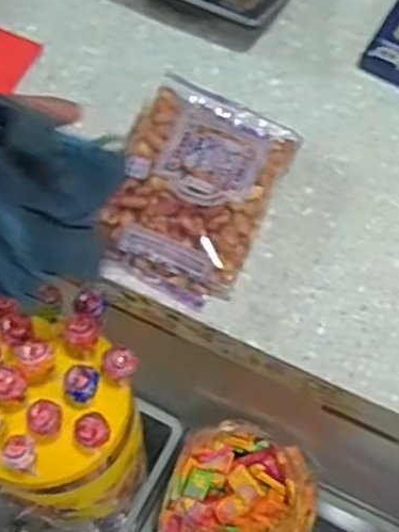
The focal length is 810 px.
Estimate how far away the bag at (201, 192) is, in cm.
57.7
